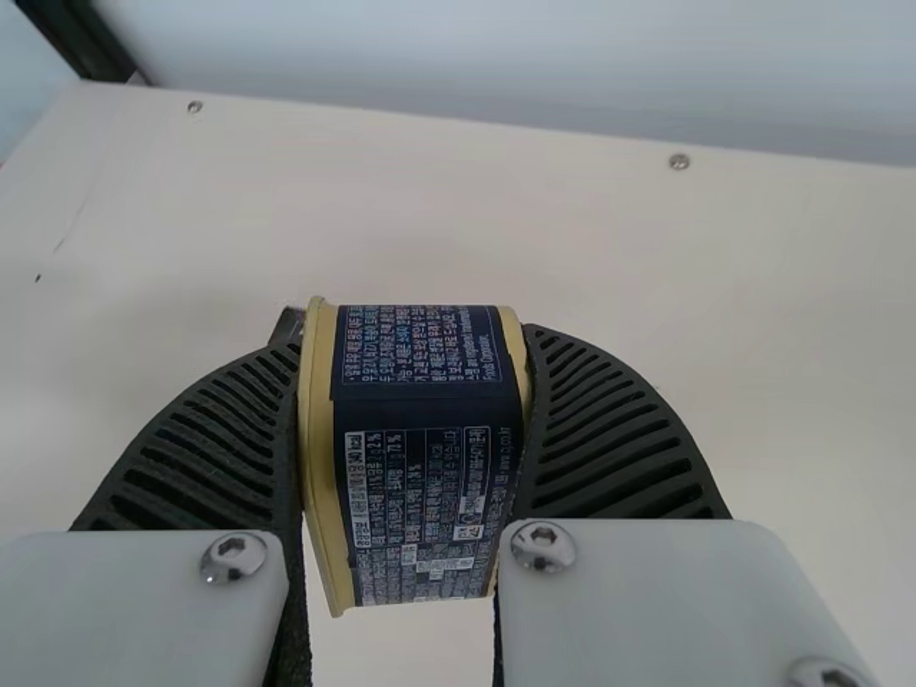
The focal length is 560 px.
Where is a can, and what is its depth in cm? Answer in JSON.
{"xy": [415, 392], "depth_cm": 10.4}
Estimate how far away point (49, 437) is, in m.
0.405
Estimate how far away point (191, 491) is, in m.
0.078
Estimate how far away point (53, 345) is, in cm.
44.2
